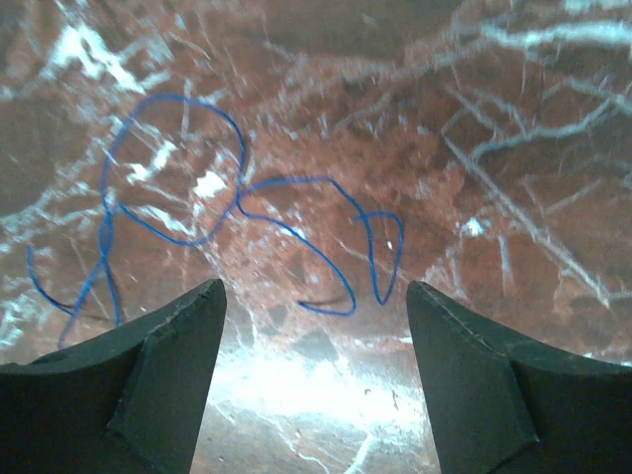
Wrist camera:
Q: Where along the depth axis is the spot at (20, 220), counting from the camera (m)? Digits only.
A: 0.289
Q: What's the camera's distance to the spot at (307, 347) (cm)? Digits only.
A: 26.3
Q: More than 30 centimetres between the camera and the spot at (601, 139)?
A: No
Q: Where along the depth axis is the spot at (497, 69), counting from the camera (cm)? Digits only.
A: 22.8
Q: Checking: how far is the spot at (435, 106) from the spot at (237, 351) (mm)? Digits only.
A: 205
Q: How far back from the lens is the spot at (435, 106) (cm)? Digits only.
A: 23.6
